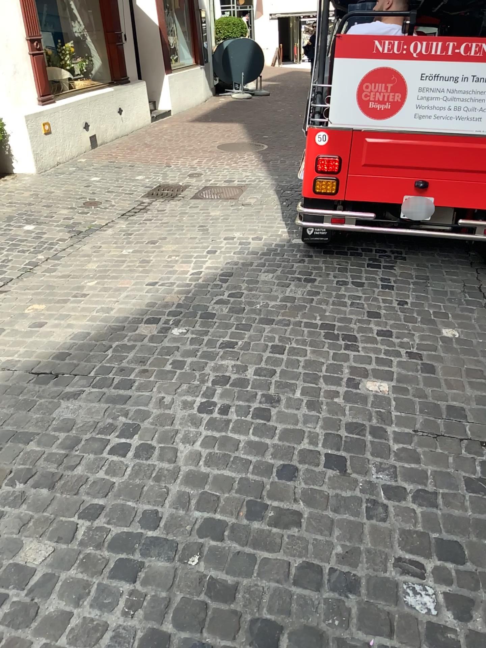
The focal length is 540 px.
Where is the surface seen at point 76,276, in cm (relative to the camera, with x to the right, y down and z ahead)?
(-116, -29, 377)

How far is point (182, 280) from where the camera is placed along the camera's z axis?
3.54 metres

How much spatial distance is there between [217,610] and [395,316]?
1994 mm

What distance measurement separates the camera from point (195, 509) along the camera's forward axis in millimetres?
1838

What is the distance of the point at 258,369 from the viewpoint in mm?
2584

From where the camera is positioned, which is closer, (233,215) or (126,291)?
(126,291)

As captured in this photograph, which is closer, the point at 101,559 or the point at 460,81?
the point at 101,559

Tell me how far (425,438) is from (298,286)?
4.84 feet

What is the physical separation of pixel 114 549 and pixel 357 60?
2832 millimetres

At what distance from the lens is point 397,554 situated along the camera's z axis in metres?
1.68

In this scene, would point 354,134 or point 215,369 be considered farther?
point 354,134

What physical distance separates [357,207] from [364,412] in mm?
1642

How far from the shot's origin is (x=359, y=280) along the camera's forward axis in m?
3.49

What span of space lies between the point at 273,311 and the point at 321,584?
1737mm

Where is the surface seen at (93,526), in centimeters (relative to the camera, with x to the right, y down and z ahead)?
(-49, 69, 178)

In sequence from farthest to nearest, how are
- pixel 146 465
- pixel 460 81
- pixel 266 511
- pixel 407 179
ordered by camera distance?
pixel 407 179 → pixel 460 81 → pixel 146 465 → pixel 266 511

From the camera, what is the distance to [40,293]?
355 centimetres

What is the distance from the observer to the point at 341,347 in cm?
277

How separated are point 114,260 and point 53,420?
188 cm

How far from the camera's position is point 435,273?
3.61 m

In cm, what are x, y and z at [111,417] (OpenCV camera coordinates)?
(-56, 43, 229)

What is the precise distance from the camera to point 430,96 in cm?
311

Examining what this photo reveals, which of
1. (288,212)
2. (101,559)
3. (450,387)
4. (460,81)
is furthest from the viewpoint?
(288,212)
